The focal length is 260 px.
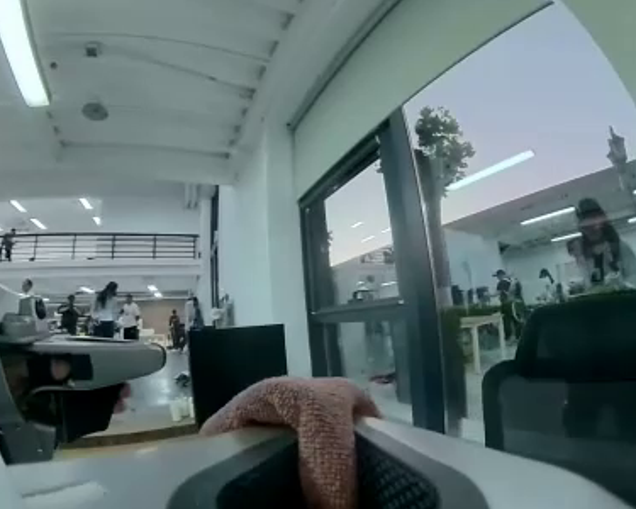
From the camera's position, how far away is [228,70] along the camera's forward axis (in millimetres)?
1787

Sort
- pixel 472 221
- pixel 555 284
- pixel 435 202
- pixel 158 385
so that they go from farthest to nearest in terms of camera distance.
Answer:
pixel 158 385
pixel 435 202
pixel 472 221
pixel 555 284

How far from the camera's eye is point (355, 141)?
4.242 ft

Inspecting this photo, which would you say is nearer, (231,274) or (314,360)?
(314,360)

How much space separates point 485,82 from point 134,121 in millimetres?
2712

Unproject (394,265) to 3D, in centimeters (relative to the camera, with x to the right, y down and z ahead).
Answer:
(35.1, 4.7, 114.9)

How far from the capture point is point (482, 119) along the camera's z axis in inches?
29.12

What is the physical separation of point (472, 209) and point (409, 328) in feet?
1.713

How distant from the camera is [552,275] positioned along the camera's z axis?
1.823ft

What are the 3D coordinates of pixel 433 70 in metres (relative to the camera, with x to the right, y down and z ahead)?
(0.430, -0.740, 0.856)

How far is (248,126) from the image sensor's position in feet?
7.256

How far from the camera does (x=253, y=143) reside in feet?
7.260

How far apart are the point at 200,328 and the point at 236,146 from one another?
216.0cm

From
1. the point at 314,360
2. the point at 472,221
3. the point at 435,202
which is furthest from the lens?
the point at 314,360

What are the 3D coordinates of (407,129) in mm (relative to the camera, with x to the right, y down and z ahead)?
(385, -563, 1058)

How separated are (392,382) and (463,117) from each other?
128.1 cm

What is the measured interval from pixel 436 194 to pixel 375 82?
689 millimetres

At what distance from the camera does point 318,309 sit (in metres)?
1.718

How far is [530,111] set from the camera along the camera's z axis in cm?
58.6

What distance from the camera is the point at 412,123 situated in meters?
1.032

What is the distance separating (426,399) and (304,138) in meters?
1.808

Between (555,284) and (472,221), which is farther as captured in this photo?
(472,221)

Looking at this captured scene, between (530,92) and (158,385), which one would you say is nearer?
(530,92)
